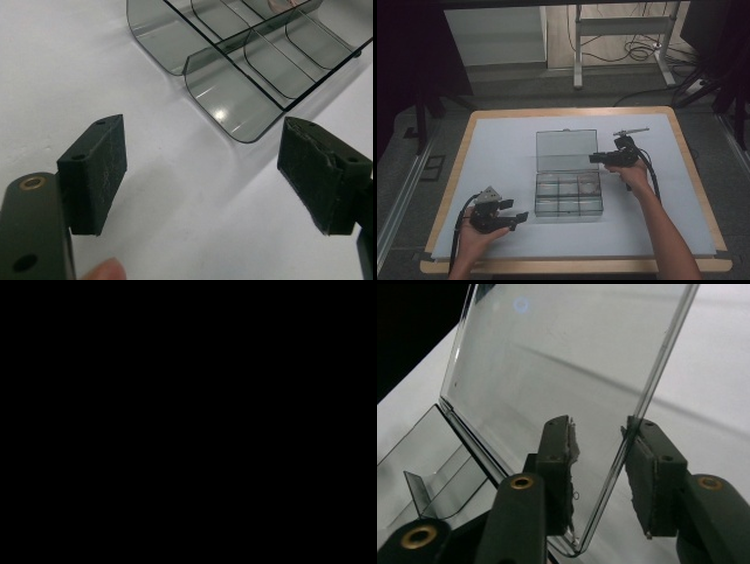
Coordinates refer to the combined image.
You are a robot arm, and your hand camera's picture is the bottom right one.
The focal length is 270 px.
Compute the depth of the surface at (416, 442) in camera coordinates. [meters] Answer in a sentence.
The surface at (416, 442) has a depth from the camera of 0.227 meters.
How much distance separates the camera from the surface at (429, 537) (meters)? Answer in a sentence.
The surface at (429, 537) appears at a camera distance of 0.057 meters.
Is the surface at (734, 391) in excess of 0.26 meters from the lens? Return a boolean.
false
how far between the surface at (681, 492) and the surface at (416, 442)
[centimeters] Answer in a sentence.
The straight-line distance between the surface at (681, 492) and the surface at (416, 442) is 21.7 centimeters.
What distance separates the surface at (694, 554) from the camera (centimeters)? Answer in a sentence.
The depth of the surface at (694, 554) is 6.4 centimeters.
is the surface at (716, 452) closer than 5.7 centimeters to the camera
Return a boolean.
false
